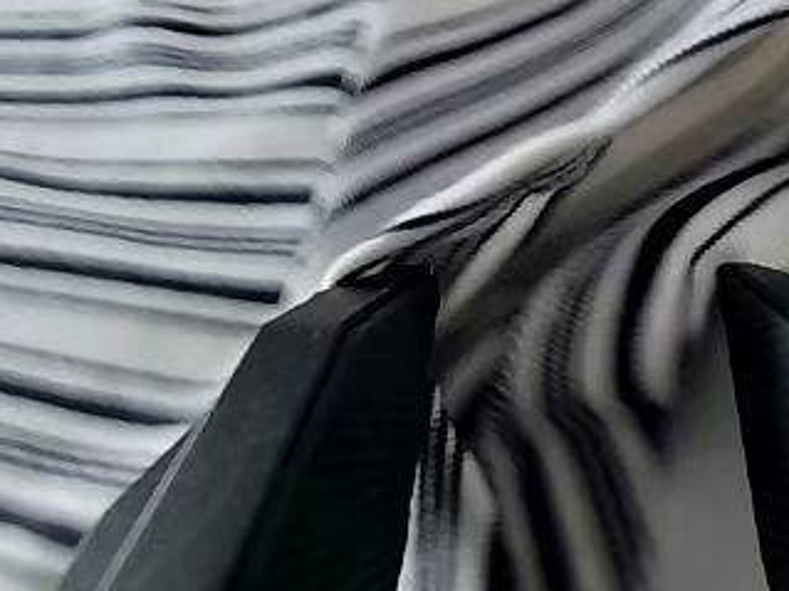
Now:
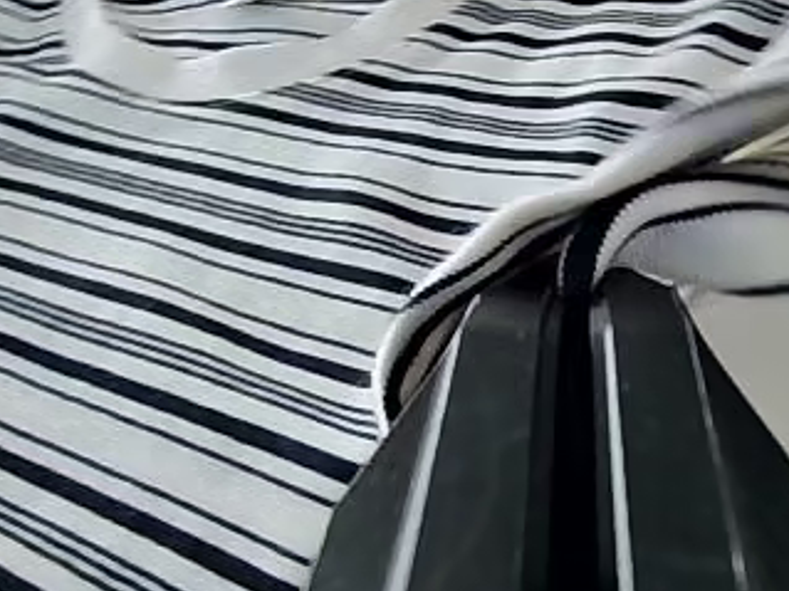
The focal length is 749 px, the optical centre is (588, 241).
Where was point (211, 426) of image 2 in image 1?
[10, 261]
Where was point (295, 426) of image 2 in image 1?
[88, 244]
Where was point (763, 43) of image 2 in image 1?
out of view
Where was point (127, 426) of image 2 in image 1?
out of view
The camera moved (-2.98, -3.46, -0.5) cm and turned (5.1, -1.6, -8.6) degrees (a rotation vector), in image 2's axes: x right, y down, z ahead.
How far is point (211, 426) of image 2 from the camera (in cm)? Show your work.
In image 1: (10, 261)
Lens distortion: small
Corrected for the turn = (10, 261) rotated by (-5.1, 1.6, 8.6) degrees = (40, 243)
Parallax in y = 243 - 426 = -183 px
Pixels from centre = 243 - 241 = 2 px
Depth = (focal length * move down - pixels from centre * move ahead) / parallax = (749 * (-3.46) - 2 * (-0.5)) / (-183) = (-2591.54 - (-1)) / (-183) = -2590.54 / (-183) = 14.2 cm
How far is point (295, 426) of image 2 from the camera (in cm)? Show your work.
In image 1: (88, 244)
Lens distortion: small
Corrected for the turn = (88, 244) rotated by (-5.1, 1.6, 8.6) degrees = (118, 238)
Parallax in y = 238 - 426 = -188 px
Pixels from centre = 238 - 241 = -3 px
Depth = (focal length * move down - pixels from centre * move ahead) / parallax = (749 * (-3.46) - (-3) * (-0.5)) / (-188) = (-2591.54 - 1.5) / (-188) = -2593.04 / (-188) = 13.8 cm
